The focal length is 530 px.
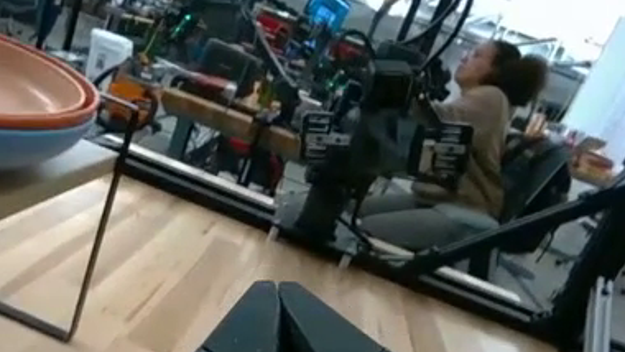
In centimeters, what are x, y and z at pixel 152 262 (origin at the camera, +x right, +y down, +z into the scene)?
(-16.9, 9.1, 54.0)

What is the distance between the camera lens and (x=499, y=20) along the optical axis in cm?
525.5

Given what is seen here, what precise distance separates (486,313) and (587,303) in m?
0.12

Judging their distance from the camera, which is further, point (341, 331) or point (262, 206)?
point (262, 206)

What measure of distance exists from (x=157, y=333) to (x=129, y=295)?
0.190ft

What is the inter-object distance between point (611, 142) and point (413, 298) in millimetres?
4841

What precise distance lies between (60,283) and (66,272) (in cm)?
2.2

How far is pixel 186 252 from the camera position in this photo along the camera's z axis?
23.46 inches

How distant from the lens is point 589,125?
4973 mm

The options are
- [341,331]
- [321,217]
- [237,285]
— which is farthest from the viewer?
[321,217]

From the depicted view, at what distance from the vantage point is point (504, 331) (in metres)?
0.75

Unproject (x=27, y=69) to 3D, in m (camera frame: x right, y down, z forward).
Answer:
(-0.177, -0.066, 0.312)

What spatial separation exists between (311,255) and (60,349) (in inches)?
16.80

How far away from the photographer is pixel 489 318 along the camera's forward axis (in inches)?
30.49

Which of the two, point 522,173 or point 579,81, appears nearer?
point 522,173

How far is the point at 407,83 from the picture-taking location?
60.8 centimetres

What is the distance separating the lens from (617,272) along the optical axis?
0.75 meters

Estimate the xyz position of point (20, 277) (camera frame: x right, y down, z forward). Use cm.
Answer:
(-24.8, 8.5, 41.7)

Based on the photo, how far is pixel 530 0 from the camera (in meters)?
5.18

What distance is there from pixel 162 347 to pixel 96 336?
5.3 centimetres

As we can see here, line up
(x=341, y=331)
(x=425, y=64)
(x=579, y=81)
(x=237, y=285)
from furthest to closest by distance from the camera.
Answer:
(x=579, y=81), (x=425, y=64), (x=237, y=285), (x=341, y=331)

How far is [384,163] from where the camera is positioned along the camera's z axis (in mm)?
570

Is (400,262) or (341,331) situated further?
(400,262)
